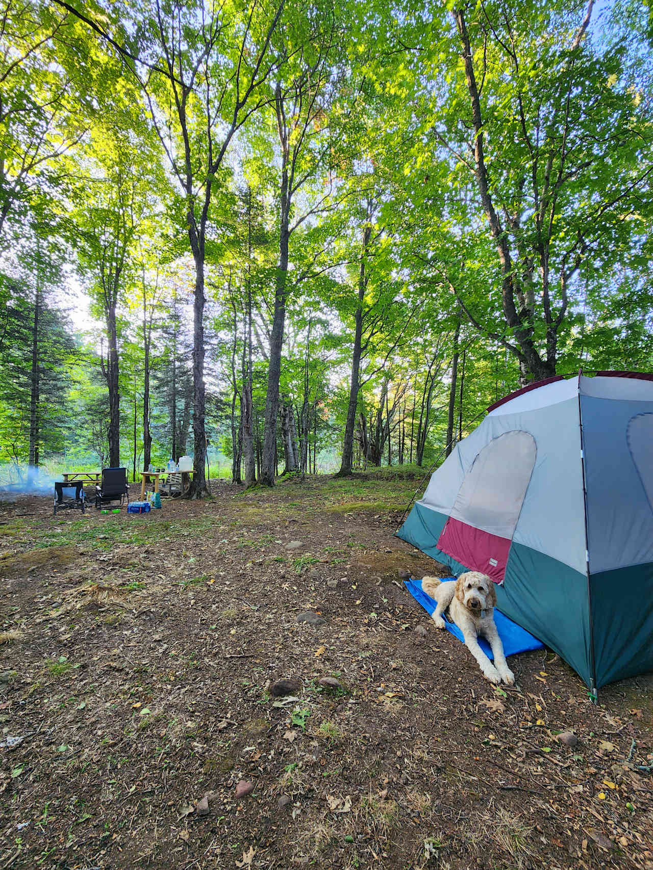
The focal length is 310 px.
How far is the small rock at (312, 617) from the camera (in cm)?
340.6
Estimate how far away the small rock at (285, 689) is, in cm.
247.9
